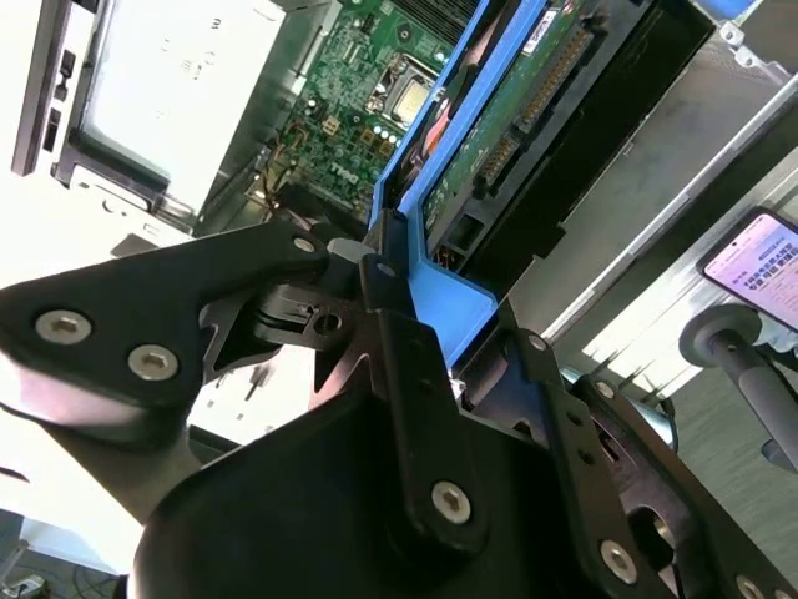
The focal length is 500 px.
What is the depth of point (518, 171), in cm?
12.2
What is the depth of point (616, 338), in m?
0.537
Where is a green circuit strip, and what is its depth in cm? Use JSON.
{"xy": [337, 146], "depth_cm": 42.0}
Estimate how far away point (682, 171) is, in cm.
29.5
